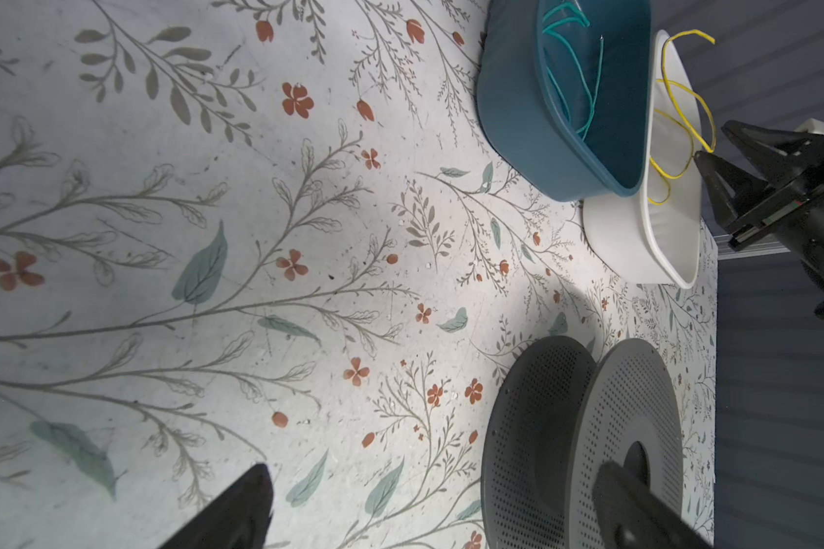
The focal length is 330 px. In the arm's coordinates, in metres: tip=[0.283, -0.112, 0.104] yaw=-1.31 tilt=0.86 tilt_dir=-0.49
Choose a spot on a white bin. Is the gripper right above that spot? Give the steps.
White bin: pixel (643, 237)
Spot straight below the gripper: (316, 422)
Gap right in the image ≈ 0.269 m
Gap up in the image ≈ 0.121 m
Image right, in the arm's axes = (cos(yaw), sin(yaw)) = (cos(-1.31), sin(-1.31)) = (0.258, -0.966)
Image up, in the arm's axes = (-sin(yaw), cos(yaw)) = (0.966, 0.258)
Move = gap right × image right + gap up × image up = 0.269 × (0.258, -0.966) + 0.121 × (0.966, 0.258) = (0.186, -0.229) m
Goal = tip + move = (0.283, -0.112) + (0.186, -0.229) = (0.469, -0.341) m
Distance to move = √(0.186² + (-0.229)²) = 0.295 m
Lined up (within 0.02 m)? 0.295 ≥ 0.02, so no
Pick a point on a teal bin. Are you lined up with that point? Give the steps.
Teal bin: pixel (577, 167)
Spot straight below the gripper: (316, 422)
Gap right in the image ≈ 0.168 m
Gap up in the image ≈ 0.154 m
Image right, in the arm's axes = (cos(yaw), sin(yaw)) = (cos(-1.31), sin(-1.31)) = (0.258, -0.966)
Image up, in the arm's axes = (-sin(yaw), cos(yaw)) = (0.966, 0.258)
Move = gap right × image right + gap up × image up = 0.168 × (0.258, -0.966) + 0.154 × (0.966, 0.258) = (0.192, -0.123) m
Goal = tip + move = (0.283, -0.112) + (0.192, -0.123) = (0.475, -0.235) m
Distance to move = √(0.192² + (-0.123)²) = 0.228 m
Lined up (within 0.02 m)? 0.228 ≥ 0.02, so no
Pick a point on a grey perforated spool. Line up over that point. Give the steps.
Grey perforated spool: pixel (542, 392)
Spot straight below the gripper: (316, 422)
Gap right in the image ≈ 0.193 m
Gap up in the image ≈ -0.006 m (as if seen from straight overhead; perspective puts the point's pixel above the landing spot)
Image right, in the arm's axes = (cos(yaw), sin(yaw)) = (cos(-1.31), sin(-1.31)) = (0.258, -0.966)
Image up, in the arm's axes = (-sin(yaw), cos(yaw)) = (0.966, 0.258)
Move = gap right × image right + gap up × image up = 0.193 × (0.258, -0.966) + (-0.006) × (0.966, 0.258) = (0.044, -0.188) m
Goal = tip + move = (0.283, -0.112) + (0.044, -0.188) = (0.327, -0.300) m
Distance to move = √(0.044² + (-0.188)²) = 0.193 m
Already lined up (within 0.02 m)? 0.193 ≥ 0.02, so no
